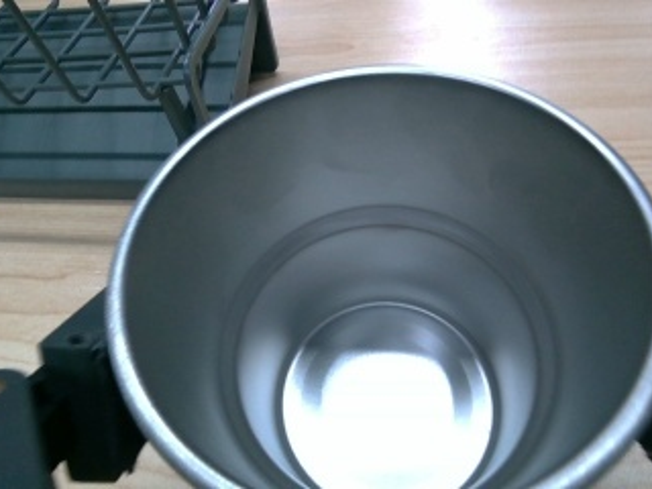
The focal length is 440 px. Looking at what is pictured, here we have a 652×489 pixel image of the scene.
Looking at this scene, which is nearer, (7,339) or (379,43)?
(7,339)

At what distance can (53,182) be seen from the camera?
192mm

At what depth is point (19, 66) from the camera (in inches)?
8.13

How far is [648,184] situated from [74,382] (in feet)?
0.626

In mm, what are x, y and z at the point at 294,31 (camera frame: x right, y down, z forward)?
(-19, -126, 263)

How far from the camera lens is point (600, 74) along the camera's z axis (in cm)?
20.3

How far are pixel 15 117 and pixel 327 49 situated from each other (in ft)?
0.513

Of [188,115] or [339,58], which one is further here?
[339,58]

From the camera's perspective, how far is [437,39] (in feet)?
0.779

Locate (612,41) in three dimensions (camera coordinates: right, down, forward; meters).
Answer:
(0.143, -0.102, 0.215)

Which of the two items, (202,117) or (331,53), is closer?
(202,117)

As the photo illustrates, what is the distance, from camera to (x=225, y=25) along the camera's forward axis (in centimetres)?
19.8

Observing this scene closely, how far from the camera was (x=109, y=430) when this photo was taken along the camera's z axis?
0.217 ft

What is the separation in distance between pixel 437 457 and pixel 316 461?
1.09 inches

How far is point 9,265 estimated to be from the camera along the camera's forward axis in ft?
0.608

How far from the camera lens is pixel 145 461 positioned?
0.434 ft

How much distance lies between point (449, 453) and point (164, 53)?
18.9 cm
